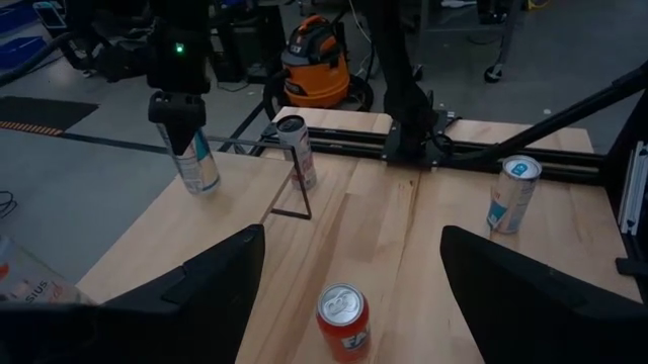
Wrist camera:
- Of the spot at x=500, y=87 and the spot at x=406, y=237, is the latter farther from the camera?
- No.
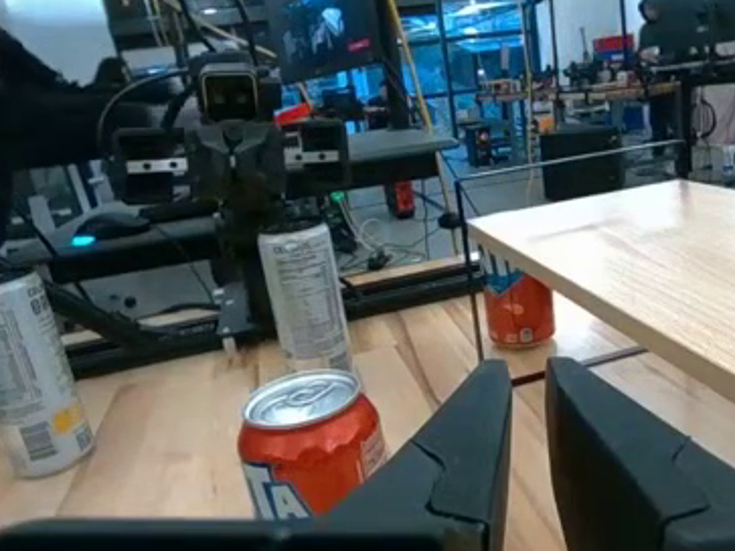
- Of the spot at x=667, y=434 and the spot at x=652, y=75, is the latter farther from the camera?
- Yes.
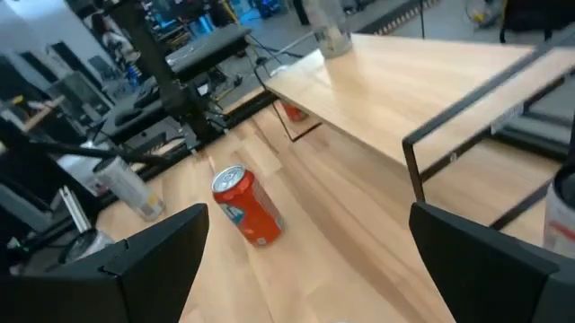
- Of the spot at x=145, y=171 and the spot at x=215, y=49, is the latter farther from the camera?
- Yes.
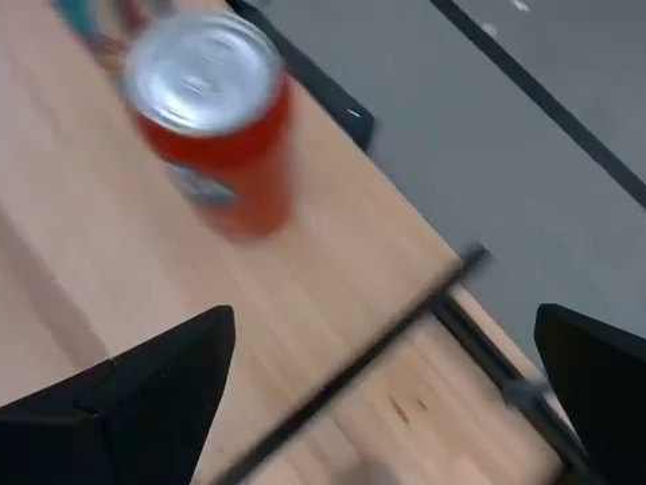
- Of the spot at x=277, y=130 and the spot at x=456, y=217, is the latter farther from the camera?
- Yes.
